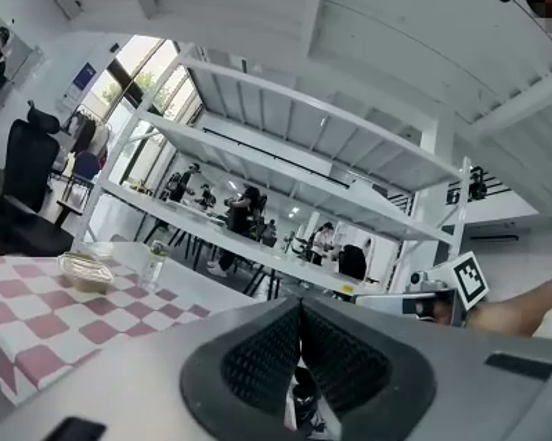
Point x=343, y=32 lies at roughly 125 cm from the camera.
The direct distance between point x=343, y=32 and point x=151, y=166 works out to 601 cm.
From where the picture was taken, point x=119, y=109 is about 379 cm away.
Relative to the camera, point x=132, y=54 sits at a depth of 321 cm.
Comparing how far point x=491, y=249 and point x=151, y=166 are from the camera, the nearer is point x=491, y=249.
